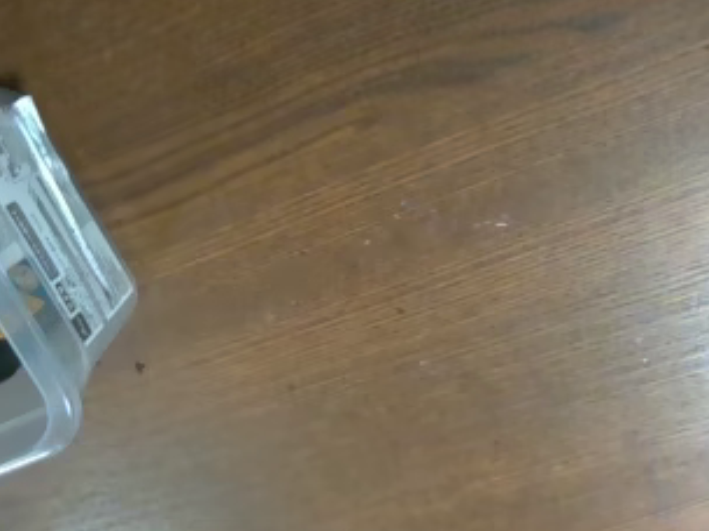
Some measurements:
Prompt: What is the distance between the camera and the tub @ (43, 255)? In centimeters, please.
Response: 26.5

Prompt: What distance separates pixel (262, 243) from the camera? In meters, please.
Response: 0.324

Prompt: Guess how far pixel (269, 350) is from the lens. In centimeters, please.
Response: 34.3

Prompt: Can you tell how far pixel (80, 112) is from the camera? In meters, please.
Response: 0.310

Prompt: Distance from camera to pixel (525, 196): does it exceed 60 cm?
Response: No

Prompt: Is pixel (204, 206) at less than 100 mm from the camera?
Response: No

